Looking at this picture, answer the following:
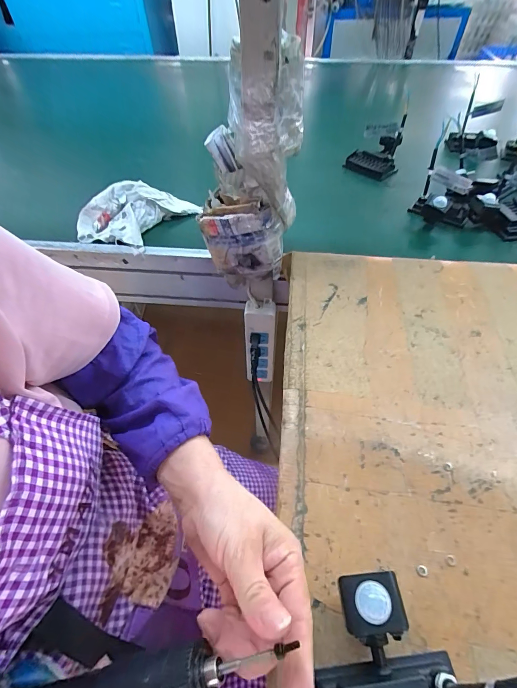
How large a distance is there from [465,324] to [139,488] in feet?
1.532

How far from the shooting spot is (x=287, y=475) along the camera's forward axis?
341 mm

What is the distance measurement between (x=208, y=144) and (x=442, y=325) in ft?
1.352

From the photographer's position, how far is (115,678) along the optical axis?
0.190 m

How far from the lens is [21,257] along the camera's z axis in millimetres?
224

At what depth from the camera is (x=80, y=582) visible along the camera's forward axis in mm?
277

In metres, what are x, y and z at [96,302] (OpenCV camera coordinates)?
(-0.139, -0.036, 0.289)

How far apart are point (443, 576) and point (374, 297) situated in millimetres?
337

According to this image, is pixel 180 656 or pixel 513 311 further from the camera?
pixel 513 311

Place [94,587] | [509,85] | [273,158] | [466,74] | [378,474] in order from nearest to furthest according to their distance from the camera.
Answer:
[94,587] < [378,474] < [273,158] < [466,74] < [509,85]

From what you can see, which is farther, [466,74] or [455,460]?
[466,74]

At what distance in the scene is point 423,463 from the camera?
344 mm

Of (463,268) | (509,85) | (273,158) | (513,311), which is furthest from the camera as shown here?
(509,85)

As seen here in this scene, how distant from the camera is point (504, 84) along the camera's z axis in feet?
5.357

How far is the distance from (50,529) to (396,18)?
2.764m

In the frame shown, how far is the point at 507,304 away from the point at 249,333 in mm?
410

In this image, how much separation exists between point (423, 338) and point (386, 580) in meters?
0.303

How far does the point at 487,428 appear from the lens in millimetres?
371

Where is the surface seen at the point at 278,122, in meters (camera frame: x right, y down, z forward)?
(0.023, -0.259, 0.392)

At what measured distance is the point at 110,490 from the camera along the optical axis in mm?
342

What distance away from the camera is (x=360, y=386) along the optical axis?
15.91 inches

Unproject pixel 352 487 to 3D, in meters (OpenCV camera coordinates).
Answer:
(0.093, 0.142, 0.333)

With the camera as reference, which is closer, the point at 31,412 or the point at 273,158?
the point at 31,412
